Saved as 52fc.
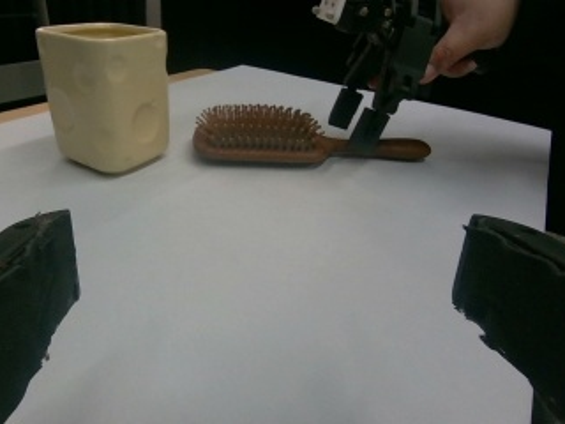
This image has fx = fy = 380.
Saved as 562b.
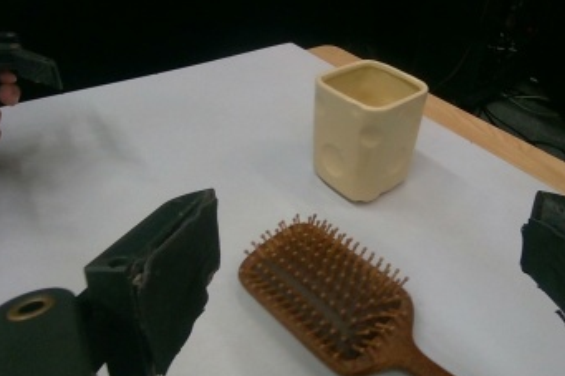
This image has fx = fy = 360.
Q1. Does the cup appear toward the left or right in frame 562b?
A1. Right.

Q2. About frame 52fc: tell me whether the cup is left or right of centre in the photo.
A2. Left.

